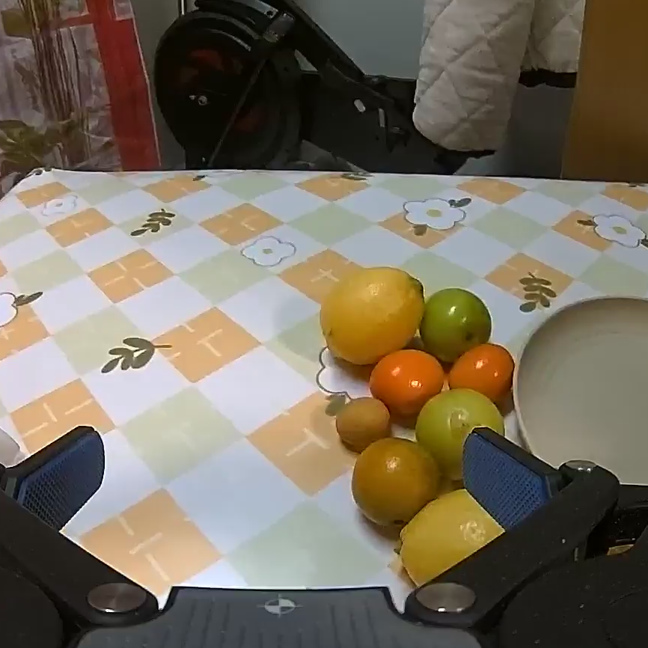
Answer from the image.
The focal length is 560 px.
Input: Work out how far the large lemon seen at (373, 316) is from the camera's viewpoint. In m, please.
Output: approximately 0.320 m
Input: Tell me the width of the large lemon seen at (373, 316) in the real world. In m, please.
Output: approximately 0.066 m
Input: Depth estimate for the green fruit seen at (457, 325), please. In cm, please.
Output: approximately 32.7 cm
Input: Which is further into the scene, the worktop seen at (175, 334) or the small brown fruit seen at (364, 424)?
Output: the worktop
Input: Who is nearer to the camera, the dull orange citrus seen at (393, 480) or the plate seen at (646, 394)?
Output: the dull orange citrus
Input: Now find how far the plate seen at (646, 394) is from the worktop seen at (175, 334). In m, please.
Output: approximately 0.322 m
